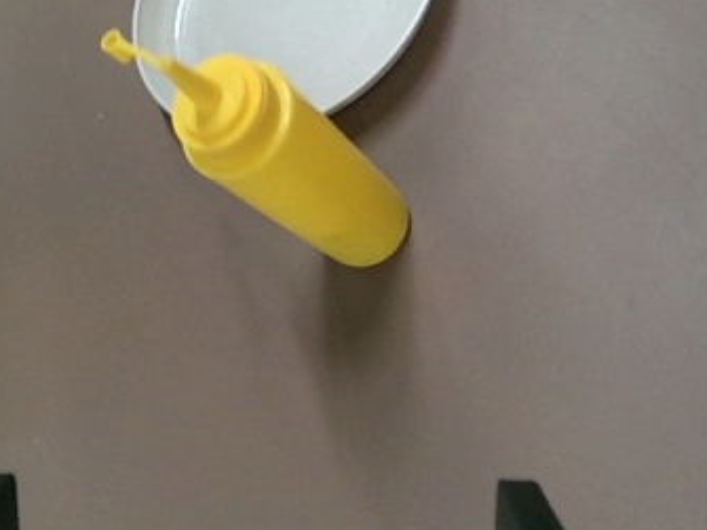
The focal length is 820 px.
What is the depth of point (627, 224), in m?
0.363
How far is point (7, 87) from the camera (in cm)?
57.5
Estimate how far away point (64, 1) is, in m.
0.581
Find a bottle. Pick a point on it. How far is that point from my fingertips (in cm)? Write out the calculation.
Where the fingertips would meet: pixel (263, 497), depth ≈ 16.4 cm
Bottle: pixel (250, 131), depth ≈ 28.5 cm
Ahead = object depth − fingertip depth = 28.5 − 16.4 = 12.1 cm
Right of the fingertips ≈ -1.3 cm
Down from the fingertips ≈ -8.3 cm
Straight-line distance = √(ahead² + right² + down²) = √(12.1² + (-1.3)² + (-8.3)²) = 14.7 cm
